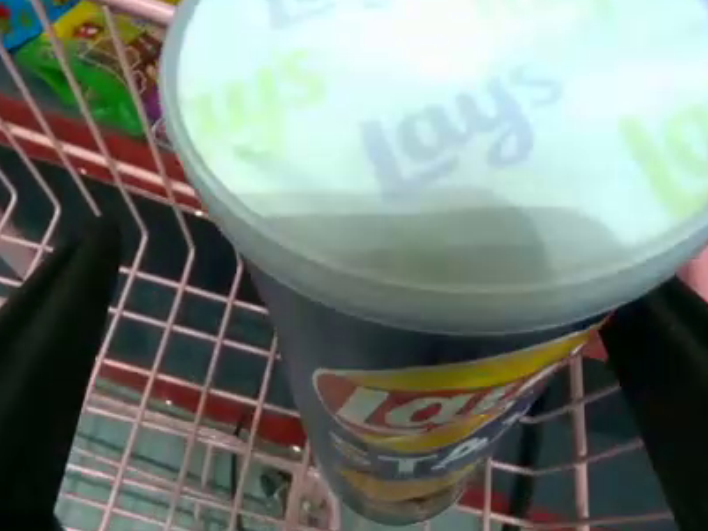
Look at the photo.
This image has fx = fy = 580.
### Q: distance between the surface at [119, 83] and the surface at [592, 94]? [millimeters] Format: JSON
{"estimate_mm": 426}

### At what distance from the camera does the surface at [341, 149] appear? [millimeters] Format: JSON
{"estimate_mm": 62}

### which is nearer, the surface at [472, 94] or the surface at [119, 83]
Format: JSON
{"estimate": "surface at [472, 94]"}

